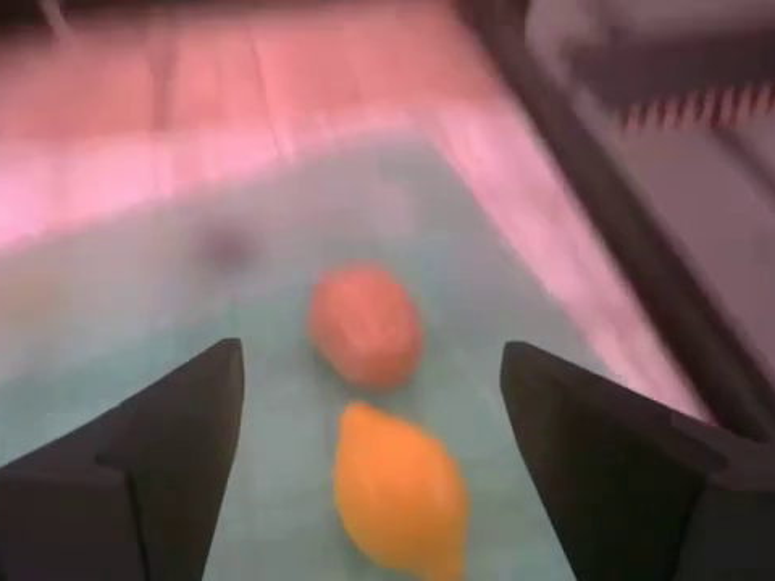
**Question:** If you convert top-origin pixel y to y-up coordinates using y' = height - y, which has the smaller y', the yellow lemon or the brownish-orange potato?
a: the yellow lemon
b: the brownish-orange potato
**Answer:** a

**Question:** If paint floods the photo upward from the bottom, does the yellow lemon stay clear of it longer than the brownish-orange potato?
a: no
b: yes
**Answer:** a

